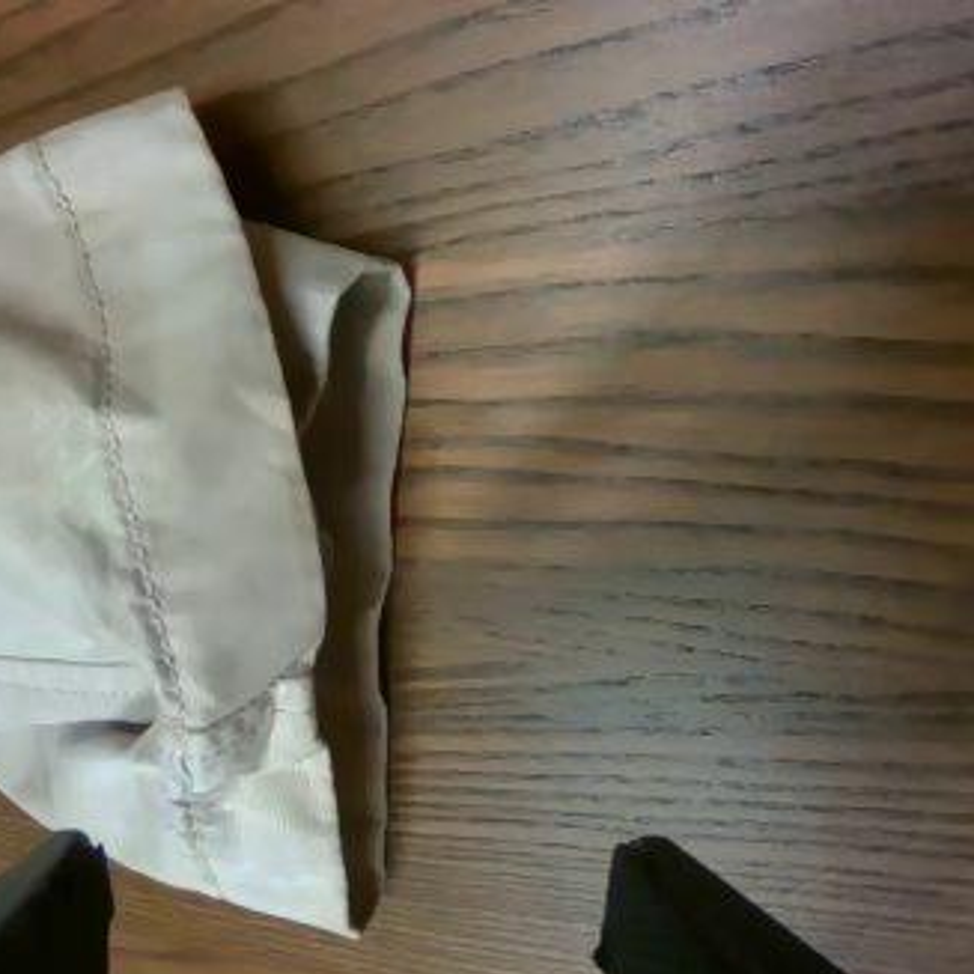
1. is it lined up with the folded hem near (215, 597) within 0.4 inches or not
No.
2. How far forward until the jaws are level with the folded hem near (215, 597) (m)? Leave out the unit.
0.064
